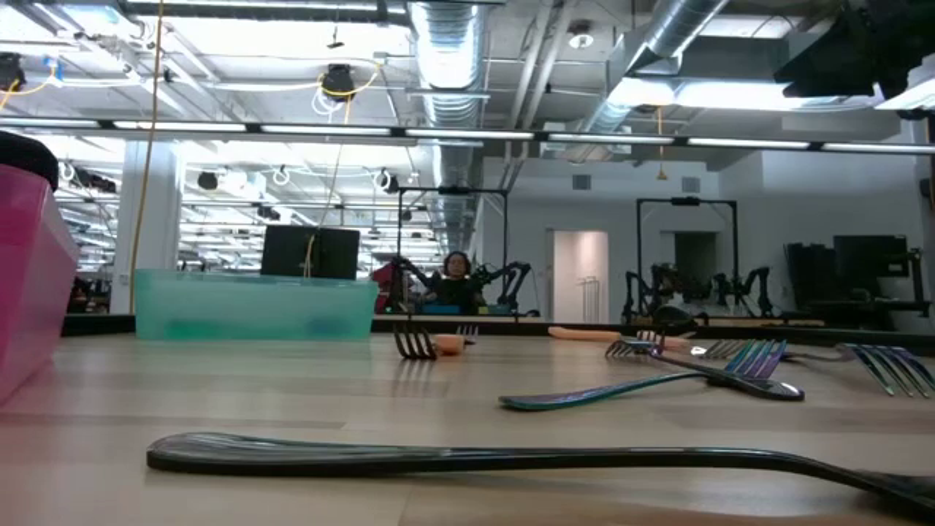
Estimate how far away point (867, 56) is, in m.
0.408
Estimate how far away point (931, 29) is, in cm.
40.6
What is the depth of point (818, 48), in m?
0.446
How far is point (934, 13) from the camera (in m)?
0.401
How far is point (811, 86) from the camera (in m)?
0.501
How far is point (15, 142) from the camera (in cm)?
20.0
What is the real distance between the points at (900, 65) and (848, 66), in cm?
10.3
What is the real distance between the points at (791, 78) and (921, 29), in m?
0.095
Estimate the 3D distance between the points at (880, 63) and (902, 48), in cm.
2.1
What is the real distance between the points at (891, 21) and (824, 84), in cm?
13.2
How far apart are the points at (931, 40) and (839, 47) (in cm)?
6.5
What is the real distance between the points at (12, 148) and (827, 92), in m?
0.650
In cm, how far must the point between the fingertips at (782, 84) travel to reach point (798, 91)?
2.6
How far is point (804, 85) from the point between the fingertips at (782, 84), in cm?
2.9
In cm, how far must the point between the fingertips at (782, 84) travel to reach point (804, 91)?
2.9
